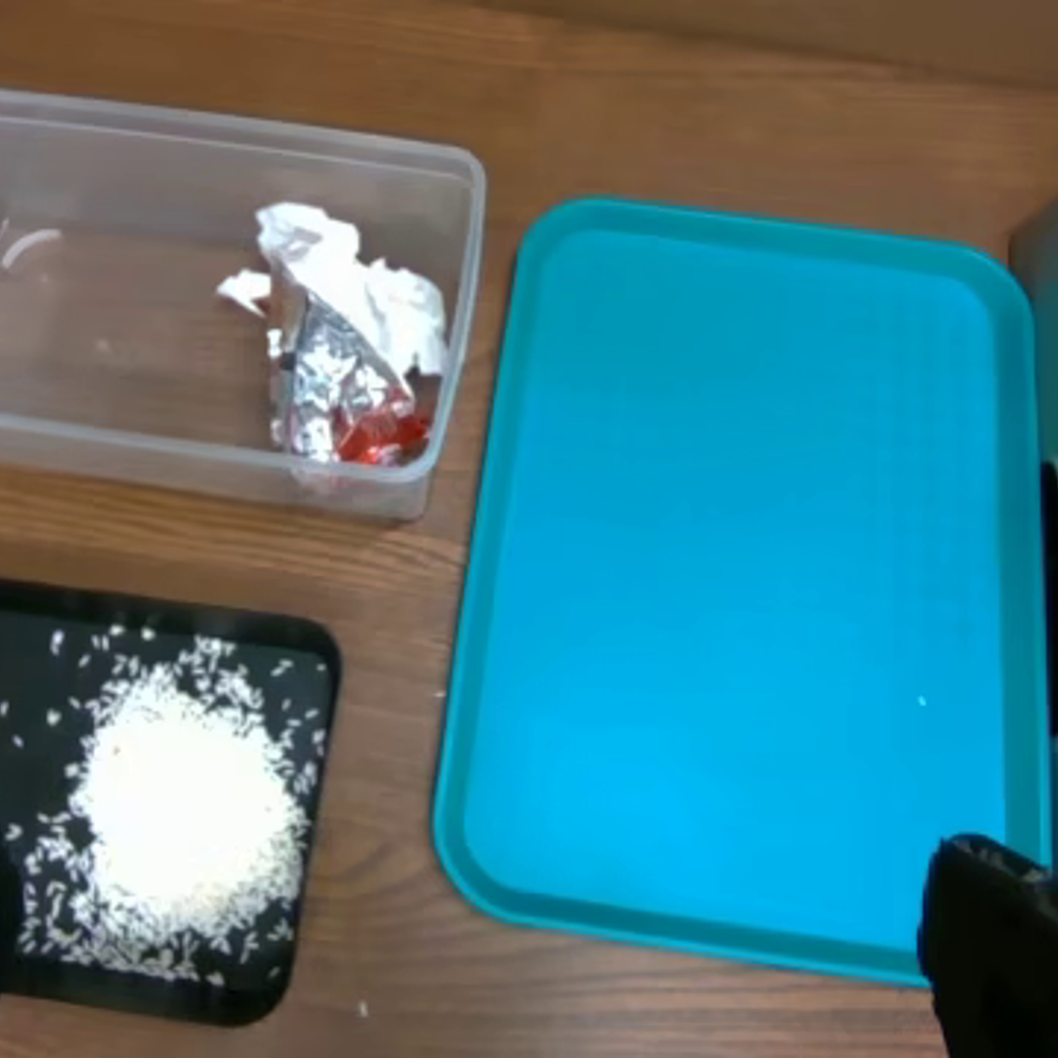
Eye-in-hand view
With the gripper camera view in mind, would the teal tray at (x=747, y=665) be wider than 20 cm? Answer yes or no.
Yes

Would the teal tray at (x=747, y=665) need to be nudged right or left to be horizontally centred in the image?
Left

